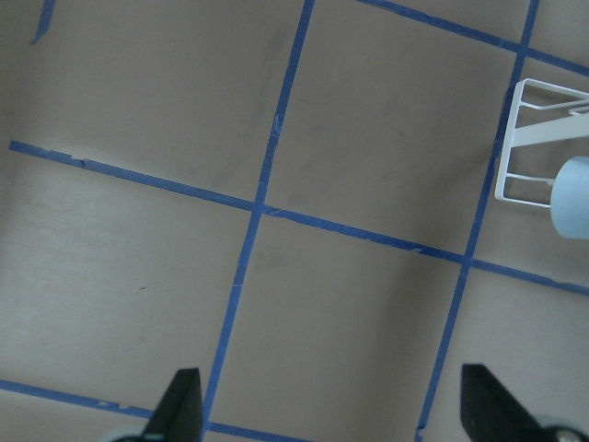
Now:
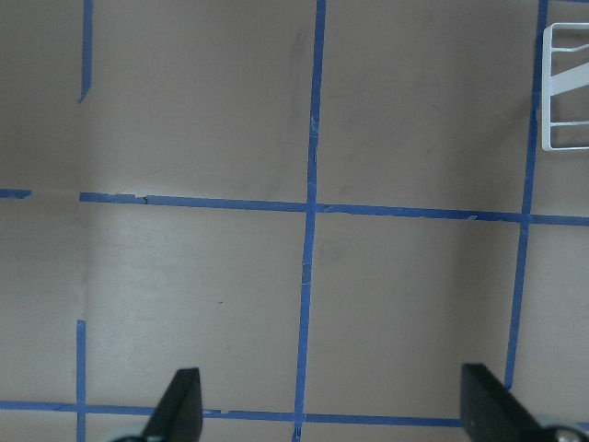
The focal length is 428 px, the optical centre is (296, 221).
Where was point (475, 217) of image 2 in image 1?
[419, 250]
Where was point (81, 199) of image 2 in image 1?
[11, 148]
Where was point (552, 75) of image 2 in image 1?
[516, 127]
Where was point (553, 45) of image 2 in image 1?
[522, 99]
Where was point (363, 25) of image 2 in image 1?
[346, 36]
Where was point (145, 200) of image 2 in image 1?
[82, 163]
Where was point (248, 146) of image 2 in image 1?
[205, 131]
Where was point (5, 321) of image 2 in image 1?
out of view
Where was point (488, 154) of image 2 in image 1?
[442, 190]
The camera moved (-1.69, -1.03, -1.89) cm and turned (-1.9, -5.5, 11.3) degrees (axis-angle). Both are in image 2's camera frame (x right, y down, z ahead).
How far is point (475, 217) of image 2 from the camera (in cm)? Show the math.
Same point in image 1: (419, 250)
Lens distortion: small
With the camera's turn undone = (419, 250) rotated by (1.9, 5.5, -11.3) degrees = (467, 207)
Disparity in y = 207 - 217 = -10 px
Pixels from centre = 207 - 221 = -14 px
Depth = (focal length × move down - pixels from centre × move ahead) / disparity = (428 × (-1.03) - (-14) × (-1.89)) / (-10) = (-440.84 - 26.46) / (-10) = -467.3 / (-10) = 46.7 cm
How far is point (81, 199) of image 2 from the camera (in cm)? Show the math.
Same point in image 1: (11, 148)
Lens distortion: small
With the camera's turn undone = (11, 148) rotated by (1.9, 5.5, -11.3) degrees = (56, 188)
Disparity in x = 56 - 81 = -25 px
Pixels from centre = 56 - 296 = -240 px
Depth = (focal length × move right - pixels from centre × move ahead) / disparity = (428 × (-1.69) - (-240) × (-1.89)) / (-25) = (-723.32 - 453.6) / (-25) = -1176.92 / (-25) = 47.1 cm
